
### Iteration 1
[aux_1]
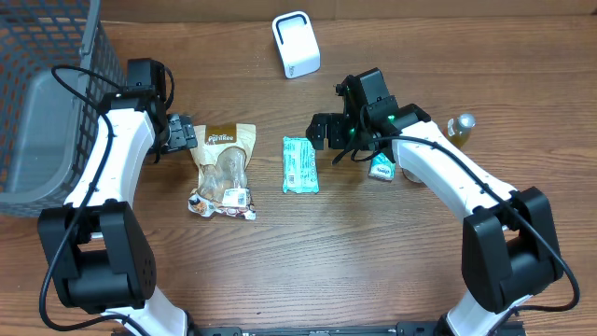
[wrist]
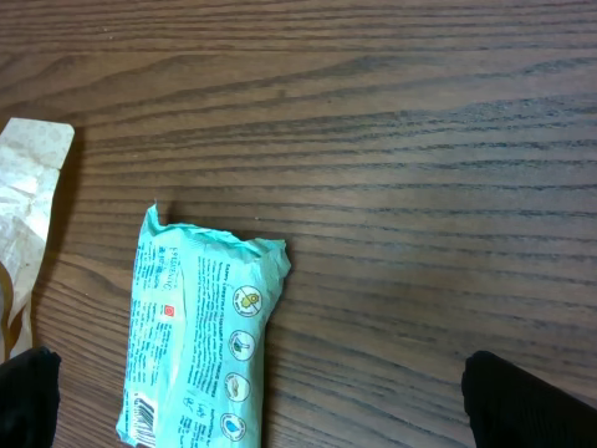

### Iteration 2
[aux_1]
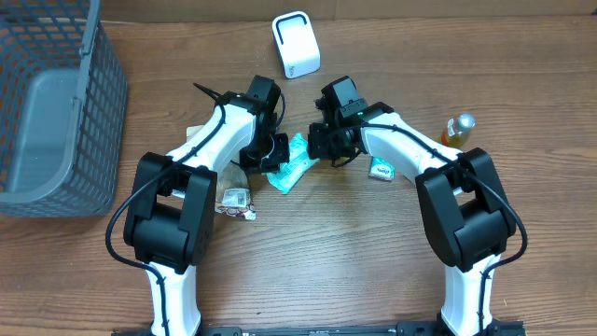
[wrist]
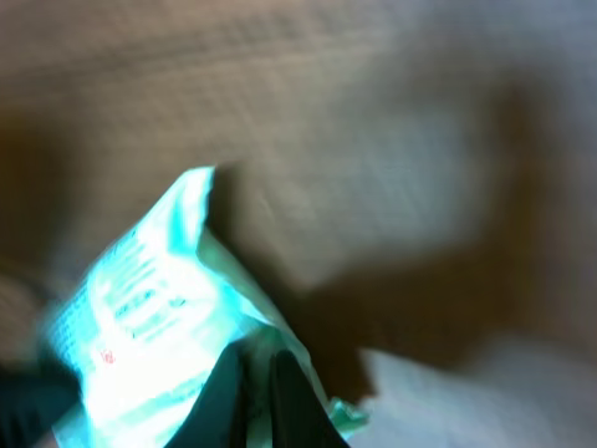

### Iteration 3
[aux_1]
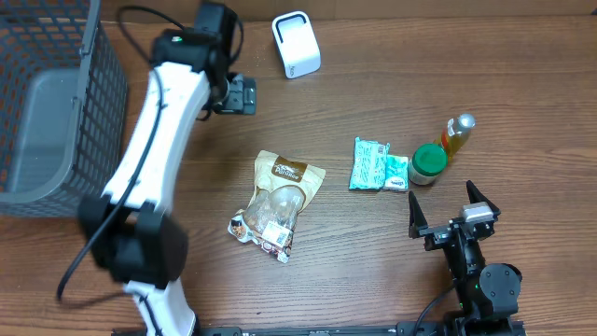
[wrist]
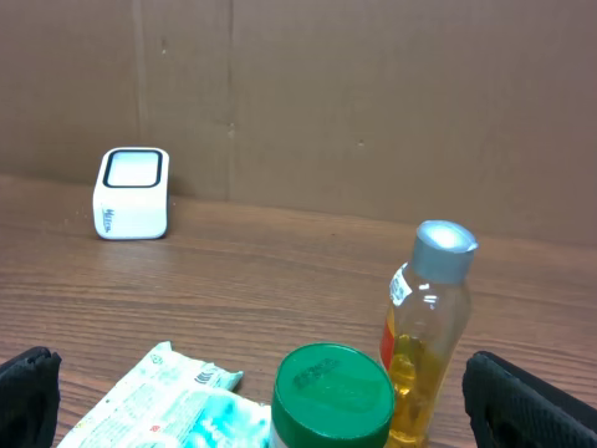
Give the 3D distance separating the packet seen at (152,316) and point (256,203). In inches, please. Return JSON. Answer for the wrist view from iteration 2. {"result_in": 1.7}
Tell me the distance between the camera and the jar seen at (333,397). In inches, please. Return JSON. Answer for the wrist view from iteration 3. {"result_in": 8.2}
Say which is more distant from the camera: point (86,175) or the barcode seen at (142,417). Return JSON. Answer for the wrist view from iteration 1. {"result": "point (86,175)"}
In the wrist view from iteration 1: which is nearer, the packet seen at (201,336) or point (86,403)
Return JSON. {"result": "packet seen at (201,336)"}
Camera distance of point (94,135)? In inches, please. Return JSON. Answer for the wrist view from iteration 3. {"result_in": 24.8}
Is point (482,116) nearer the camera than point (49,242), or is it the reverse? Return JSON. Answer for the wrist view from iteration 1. {"result": "point (482,116)"}
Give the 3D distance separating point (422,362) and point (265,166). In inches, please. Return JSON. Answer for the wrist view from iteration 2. {"result_in": 2.4}
